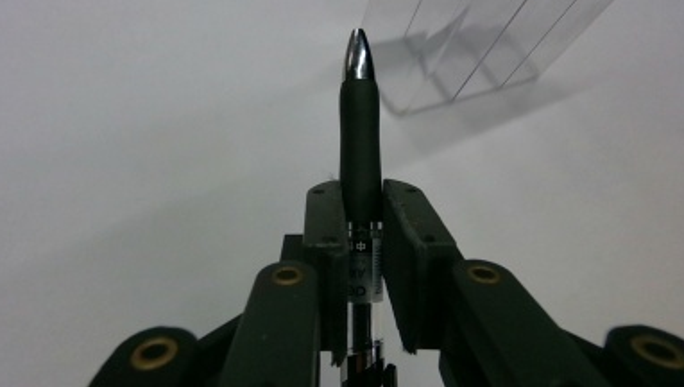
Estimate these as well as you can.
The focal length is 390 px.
Query: Give me the range from the camera to the pen at 360,140.
a: 9 cm
b: 4 cm
c: 2 cm
d: 19 cm
Result: a
Query: For this image, determine the depth of pixel 58,172.
a: 38 cm
b: 17 cm
c: 25 cm
Result: b
Query: At what distance from the camera does pixel 122,79 appear?
a: 20 cm
b: 12 cm
c: 7 cm
Result: a
Query: How far from the camera would you say pixel 192,163 is?
a: 4 cm
b: 19 cm
c: 11 cm
d: 6 cm
Result: b
Query: Estimate depth: pixel 498,292.
a: 21 cm
b: 3 cm
c: 6 cm
d: 11 cm
Result: c
